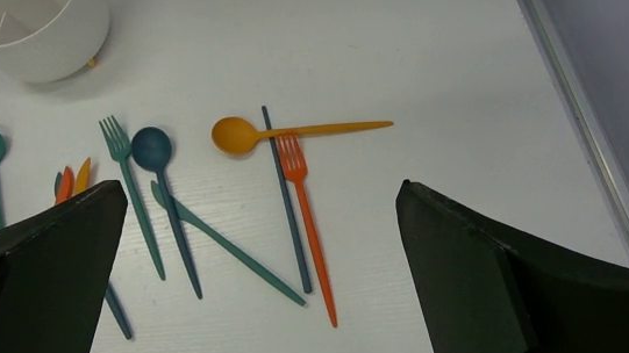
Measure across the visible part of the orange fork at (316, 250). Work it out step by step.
Real size ≈ 17.6 cm
Edges: (285, 134), (337, 324)
Size in pixels = √((337 − 285)² + (324 − 134)²) = 197 px
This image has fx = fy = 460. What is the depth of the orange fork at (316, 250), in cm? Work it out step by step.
Distance from the camera = focal length × real size / size in pixels = 460 × 17.6 / 197 = 41.1 cm
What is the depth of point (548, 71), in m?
0.445
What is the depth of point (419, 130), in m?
0.435
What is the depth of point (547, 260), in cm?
7.9
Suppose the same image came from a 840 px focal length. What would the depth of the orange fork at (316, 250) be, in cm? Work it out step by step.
Distance from the camera = focal length × real size / size in pixels = 840 × 17.6 / 197 = 75.0 cm
